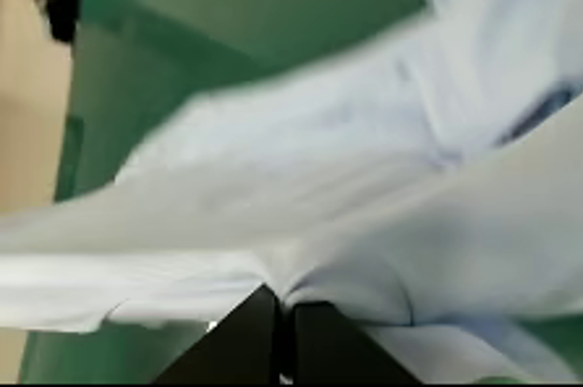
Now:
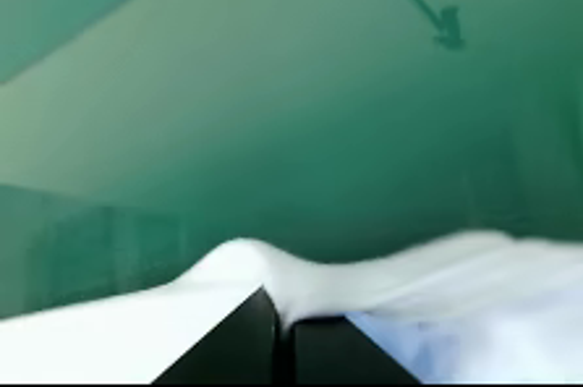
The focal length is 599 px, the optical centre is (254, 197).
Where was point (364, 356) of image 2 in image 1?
on the gripper
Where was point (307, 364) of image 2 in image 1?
on the gripper
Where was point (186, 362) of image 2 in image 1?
on the gripper
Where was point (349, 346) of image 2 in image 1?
on the gripper
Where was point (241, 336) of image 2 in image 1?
on the gripper
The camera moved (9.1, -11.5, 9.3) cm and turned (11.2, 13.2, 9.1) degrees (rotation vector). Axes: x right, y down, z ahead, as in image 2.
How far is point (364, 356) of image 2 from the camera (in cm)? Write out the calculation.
Match in image 1: it moves with the camera, so can't triangulate
Depth ≈ 13.5 cm
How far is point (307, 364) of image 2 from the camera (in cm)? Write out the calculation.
Match in image 1: it moves with the camera, so can't triangulate
Depth ≈ 13.5 cm
